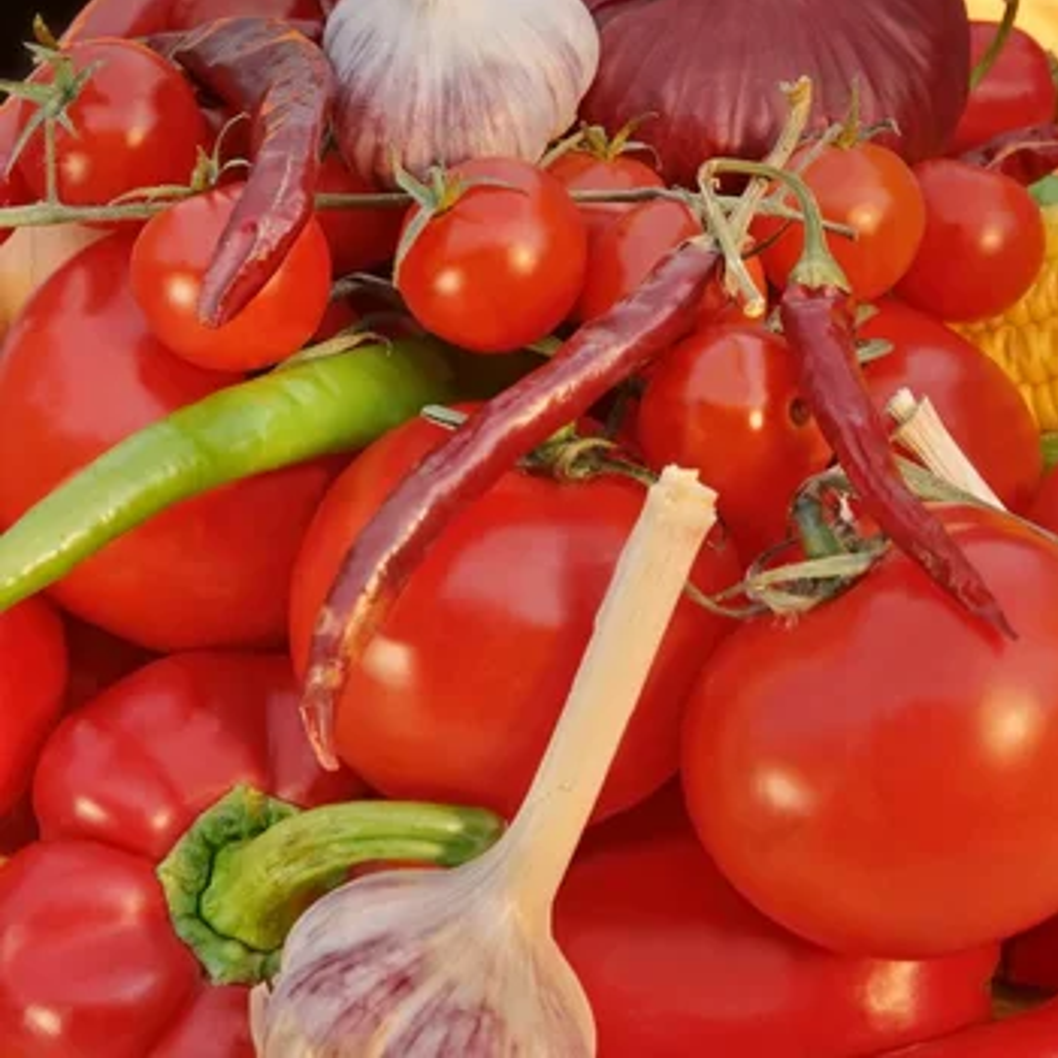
1. In the real world, how long is the dried red chili pepper @ (485, 464)? (in millimeters)
94
2. How far off is the tomato @ (926, 751) from whoever took this picture? (in millimeters)
496
